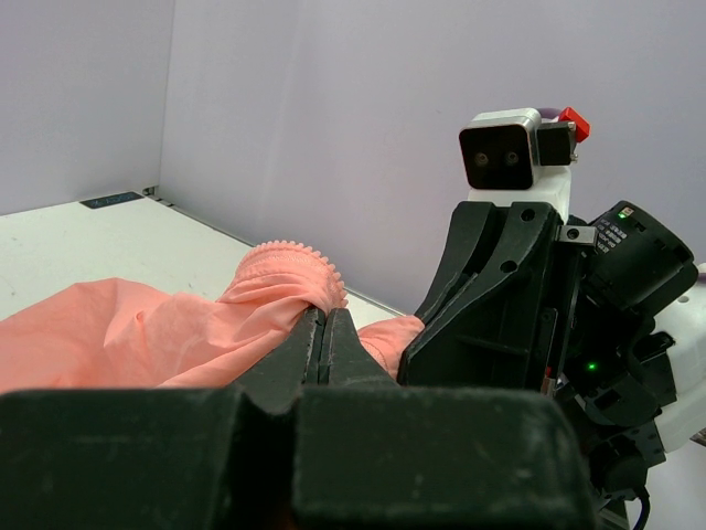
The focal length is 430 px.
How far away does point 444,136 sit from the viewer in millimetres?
622

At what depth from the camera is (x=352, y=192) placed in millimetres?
707

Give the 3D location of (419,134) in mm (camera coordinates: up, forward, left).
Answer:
(198, 635, -110)

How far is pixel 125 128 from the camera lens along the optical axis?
0.743 metres

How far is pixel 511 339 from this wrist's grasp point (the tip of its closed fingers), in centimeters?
9.9

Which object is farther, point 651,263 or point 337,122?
point 337,122

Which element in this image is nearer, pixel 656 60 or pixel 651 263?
pixel 651 263

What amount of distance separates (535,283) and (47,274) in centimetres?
56.1

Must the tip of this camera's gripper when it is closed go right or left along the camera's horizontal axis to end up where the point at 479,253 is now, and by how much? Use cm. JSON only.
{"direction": "right", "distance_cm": 7.3}

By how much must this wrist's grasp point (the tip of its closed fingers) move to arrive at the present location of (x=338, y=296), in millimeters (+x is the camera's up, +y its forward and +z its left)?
(6, 19, -3)

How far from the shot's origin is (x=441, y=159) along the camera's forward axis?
0.635 metres

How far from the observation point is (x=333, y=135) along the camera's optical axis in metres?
0.687

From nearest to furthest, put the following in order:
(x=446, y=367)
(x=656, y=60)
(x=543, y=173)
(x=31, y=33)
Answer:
(x=446, y=367), (x=543, y=173), (x=656, y=60), (x=31, y=33)

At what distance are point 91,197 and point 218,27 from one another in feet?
1.181

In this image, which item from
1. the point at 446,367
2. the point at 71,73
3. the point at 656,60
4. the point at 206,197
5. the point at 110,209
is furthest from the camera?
the point at 206,197

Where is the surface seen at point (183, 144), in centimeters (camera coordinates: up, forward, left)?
(23.4, 80.8, 30.2)

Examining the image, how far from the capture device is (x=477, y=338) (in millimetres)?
197

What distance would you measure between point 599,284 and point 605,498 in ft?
0.761

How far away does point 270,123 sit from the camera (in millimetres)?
723

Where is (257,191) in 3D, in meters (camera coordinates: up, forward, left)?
(0.139, 0.776, 0.156)

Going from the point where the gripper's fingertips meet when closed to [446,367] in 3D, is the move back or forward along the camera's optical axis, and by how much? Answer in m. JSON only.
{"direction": "forward", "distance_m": 0.035}

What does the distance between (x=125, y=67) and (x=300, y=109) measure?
291 millimetres

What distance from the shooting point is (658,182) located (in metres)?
0.538

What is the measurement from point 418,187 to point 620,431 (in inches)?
16.83

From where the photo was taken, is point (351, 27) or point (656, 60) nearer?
point (656, 60)

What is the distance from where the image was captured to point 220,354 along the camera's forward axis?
167mm

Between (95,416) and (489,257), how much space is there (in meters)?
0.210
